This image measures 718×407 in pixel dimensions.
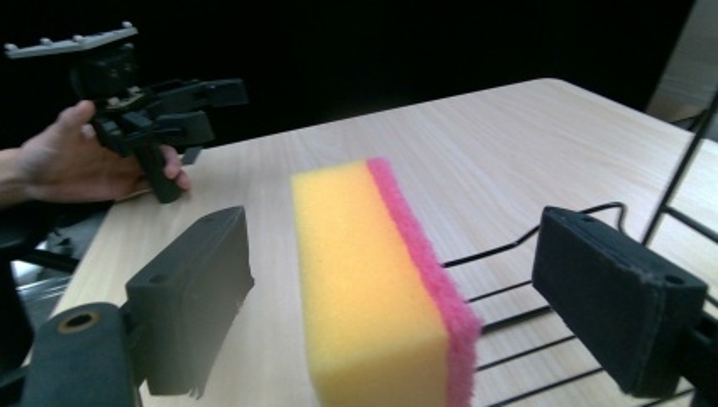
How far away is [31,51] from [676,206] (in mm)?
518

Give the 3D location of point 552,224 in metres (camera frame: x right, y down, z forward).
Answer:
(0.048, 0.005, 0.091)

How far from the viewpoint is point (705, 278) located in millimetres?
229

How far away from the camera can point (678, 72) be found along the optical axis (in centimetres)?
120.1

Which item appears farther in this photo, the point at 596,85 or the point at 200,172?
the point at 596,85

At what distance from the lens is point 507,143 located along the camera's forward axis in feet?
1.300

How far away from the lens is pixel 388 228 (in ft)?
0.290

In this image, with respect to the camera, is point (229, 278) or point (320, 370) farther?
point (229, 278)

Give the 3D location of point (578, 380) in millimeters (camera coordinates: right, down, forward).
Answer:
(115, 93, 191)

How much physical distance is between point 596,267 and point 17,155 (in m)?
0.445

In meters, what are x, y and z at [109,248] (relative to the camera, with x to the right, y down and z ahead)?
(-0.226, 0.041, 0.332)

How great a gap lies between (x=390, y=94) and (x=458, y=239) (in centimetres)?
78.7

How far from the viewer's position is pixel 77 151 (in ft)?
1.095

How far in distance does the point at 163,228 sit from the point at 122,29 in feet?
0.582

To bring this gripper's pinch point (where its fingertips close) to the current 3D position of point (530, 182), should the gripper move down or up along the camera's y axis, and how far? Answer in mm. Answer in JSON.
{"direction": "up", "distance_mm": 25}

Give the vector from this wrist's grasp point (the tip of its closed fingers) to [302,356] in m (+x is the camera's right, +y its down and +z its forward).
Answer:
(-0.043, 0.086, 0.109)

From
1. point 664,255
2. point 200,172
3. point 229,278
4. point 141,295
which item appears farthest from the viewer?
point 200,172

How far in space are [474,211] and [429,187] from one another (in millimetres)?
54

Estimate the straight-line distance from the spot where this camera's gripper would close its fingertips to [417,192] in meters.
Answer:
0.236

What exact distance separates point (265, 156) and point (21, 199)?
23.9 centimetres

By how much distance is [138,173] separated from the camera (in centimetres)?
38.8

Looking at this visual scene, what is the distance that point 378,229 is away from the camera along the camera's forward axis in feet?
0.290

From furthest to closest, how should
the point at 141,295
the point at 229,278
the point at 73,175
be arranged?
the point at 73,175
the point at 229,278
the point at 141,295

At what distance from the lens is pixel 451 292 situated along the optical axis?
0.232ft

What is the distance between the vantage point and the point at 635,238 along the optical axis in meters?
0.263

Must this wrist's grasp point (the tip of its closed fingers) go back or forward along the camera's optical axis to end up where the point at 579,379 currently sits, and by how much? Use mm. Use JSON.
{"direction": "forward", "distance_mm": 79}

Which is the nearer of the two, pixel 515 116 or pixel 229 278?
pixel 229 278
